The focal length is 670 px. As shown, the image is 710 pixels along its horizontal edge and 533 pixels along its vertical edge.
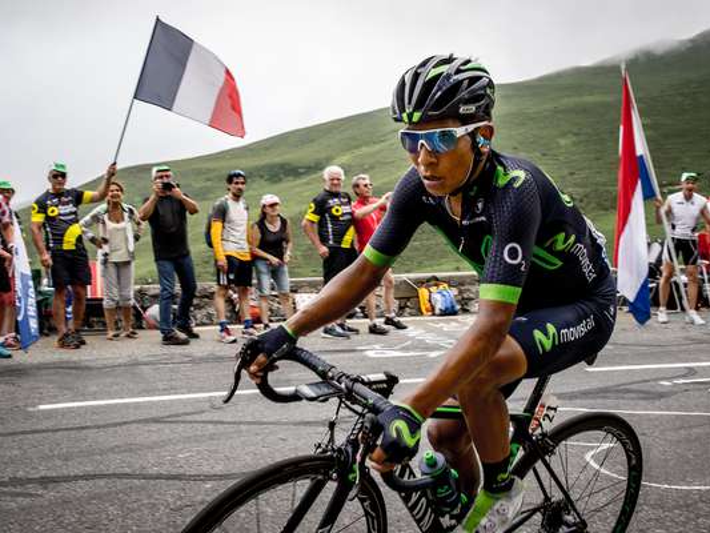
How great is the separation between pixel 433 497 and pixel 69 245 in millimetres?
7236

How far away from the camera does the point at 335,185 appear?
9.20 m

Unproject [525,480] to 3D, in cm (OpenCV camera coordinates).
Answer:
(69, 87, 269)

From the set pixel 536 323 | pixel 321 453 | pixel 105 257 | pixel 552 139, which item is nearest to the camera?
pixel 321 453

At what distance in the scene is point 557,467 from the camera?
108 inches

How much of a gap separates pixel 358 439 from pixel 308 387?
0.74 ft

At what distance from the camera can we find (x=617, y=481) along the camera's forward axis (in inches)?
118

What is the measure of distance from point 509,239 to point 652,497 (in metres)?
2.31

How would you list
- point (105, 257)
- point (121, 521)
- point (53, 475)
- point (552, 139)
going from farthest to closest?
point (552, 139) > point (105, 257) > point (53, 475) > point (121, 521)

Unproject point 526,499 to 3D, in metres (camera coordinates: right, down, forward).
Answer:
(0.71, 0.96, 2.74)

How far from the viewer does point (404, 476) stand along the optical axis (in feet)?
7.32

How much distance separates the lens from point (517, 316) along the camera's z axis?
2.67m

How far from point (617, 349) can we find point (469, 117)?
707 centimetres

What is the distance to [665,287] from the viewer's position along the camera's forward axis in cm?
1090

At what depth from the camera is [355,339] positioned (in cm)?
917

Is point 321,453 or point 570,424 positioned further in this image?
point 570,424

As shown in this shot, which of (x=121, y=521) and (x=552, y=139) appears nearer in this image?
(x=121, y=521)

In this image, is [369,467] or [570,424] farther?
[570,424]

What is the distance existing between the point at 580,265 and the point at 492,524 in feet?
3.43

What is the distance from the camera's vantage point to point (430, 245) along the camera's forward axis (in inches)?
1997

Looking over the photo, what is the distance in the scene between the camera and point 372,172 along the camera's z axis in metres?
78.3

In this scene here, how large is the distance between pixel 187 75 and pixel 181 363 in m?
3.60

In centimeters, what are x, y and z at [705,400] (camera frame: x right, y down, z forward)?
(314, 120, 593)
